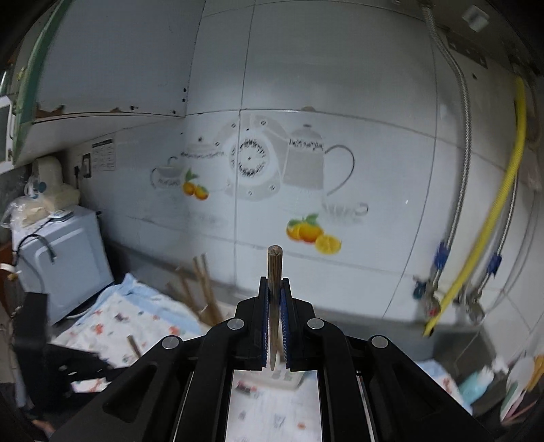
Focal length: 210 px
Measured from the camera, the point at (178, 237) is 45.9 centimetres away.
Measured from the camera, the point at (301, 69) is 26.1 centimetres away.
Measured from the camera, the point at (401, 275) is 33.0 centimetres away.
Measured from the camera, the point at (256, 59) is 27.2 centimetres away.
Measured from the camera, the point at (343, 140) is 28.7 centimetres away.
